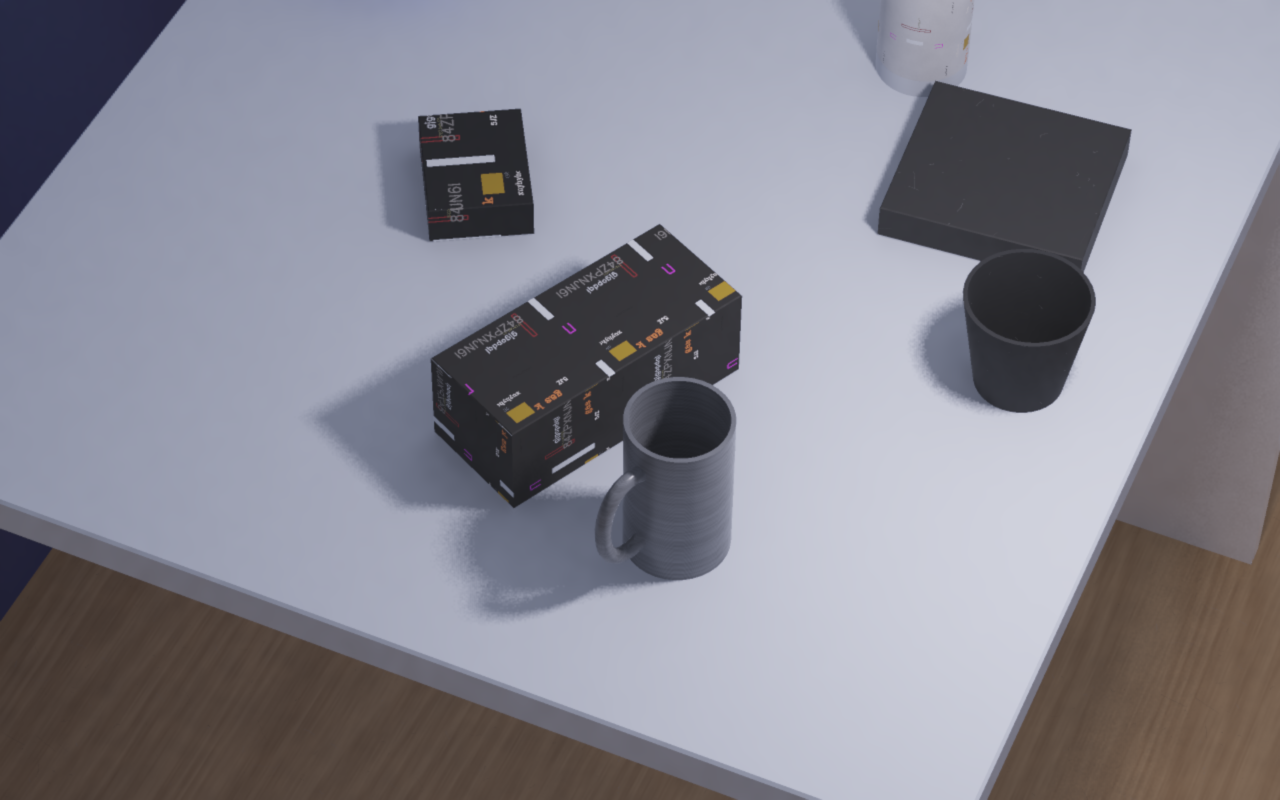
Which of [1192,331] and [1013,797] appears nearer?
[1192,331]

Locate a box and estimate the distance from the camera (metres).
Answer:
(582,362), 2.214 metres

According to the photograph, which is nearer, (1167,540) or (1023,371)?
(1023,371)

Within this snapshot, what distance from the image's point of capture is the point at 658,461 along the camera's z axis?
211.1 centimetres

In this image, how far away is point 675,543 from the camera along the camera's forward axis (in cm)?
216.5

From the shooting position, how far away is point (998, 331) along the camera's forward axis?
2307mm

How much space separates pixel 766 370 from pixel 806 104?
0.25 metres

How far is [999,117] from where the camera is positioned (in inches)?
95.45

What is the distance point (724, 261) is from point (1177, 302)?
29.9 cm

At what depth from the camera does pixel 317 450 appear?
2258 mm

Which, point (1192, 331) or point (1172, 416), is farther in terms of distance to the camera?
point (1172, 416)

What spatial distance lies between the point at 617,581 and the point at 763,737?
146 millimetres

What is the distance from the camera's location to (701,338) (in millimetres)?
2252

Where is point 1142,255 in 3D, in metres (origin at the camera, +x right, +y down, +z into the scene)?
(0.334, -0.096, 2.377)

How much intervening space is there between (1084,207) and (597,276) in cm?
34.2

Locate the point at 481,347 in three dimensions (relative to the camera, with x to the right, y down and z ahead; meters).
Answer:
(-0.099, -0.033, 2.221)

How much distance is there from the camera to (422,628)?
2.17 metres

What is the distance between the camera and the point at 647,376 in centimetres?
223.7
